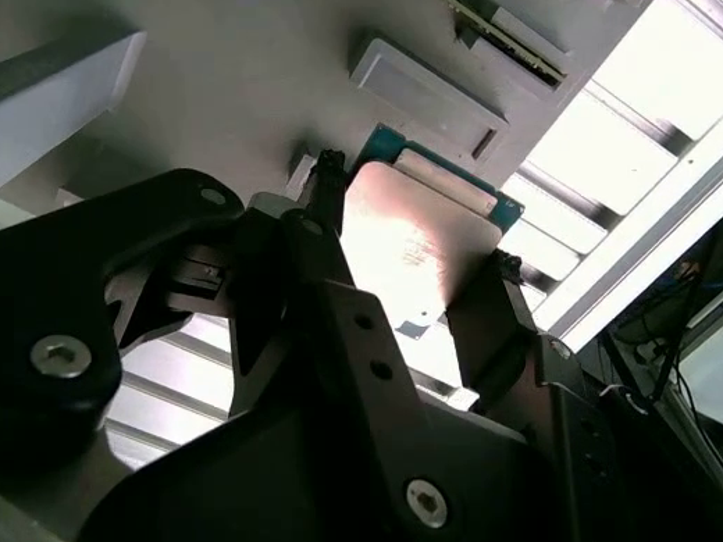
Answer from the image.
### How long would a straight line from the cpu seen at (406, 266) to the surface at (377, 28) be? (in cm) Roughly is fine. Digits only.
9

### Give me the range from the camera to the cpu seen at (406, 266). (in cm) Roughly is fine. Digits only.
15

### depth from camera for the surface at (301, 230)
(in cm) Roughly is fine. Digits only.
11

### Where along the depth axis is the surface at (319, 134), counting from the camera? (in cm) Roughly is fine. Digits only.
21

### From the camera, how far is the surface at (373, 439)? (in cm) Roughly is fine. Digits only.
7

### I want the one farther from the camera, the surface at (672, 0) or the surface at (490, 530).
surface at (672, 0)

### please estimate depth for the surface at (377, 28)
(in cm) Roughly is fine. Digits only.
19

### distance camera the surface at (114, 39)
(in cm) Roughly is fine. Digits only.
18

